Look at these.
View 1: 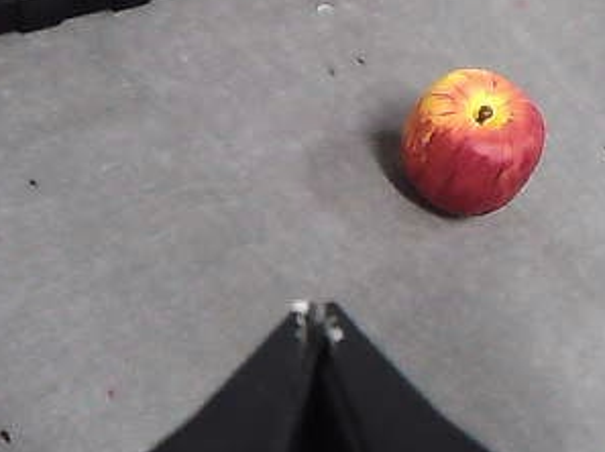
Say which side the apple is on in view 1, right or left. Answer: right
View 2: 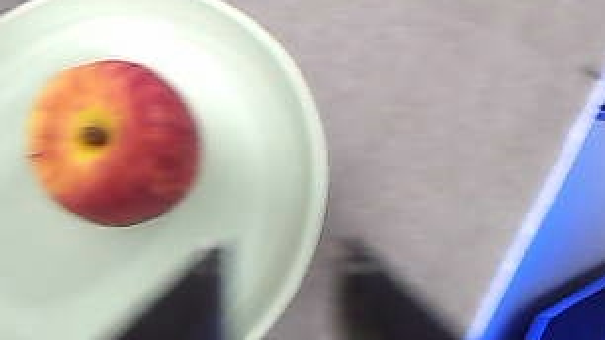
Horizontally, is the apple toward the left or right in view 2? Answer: left
